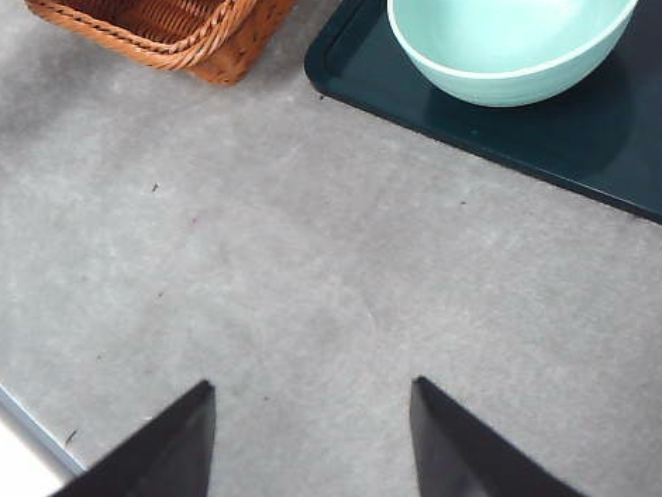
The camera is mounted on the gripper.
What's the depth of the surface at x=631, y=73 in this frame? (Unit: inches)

It's roughly 13.0 in from the lens.

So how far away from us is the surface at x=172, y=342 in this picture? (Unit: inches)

13.8 in, roughly.

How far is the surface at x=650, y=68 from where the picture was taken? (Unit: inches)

13.0 in, roughly.

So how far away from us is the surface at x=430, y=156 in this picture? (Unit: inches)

It's about 13.8 in away.

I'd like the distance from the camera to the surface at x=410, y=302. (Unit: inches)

Approximately 12.5 in.

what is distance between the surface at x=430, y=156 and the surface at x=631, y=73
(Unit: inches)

~4.3 in

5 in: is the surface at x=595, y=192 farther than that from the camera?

yep

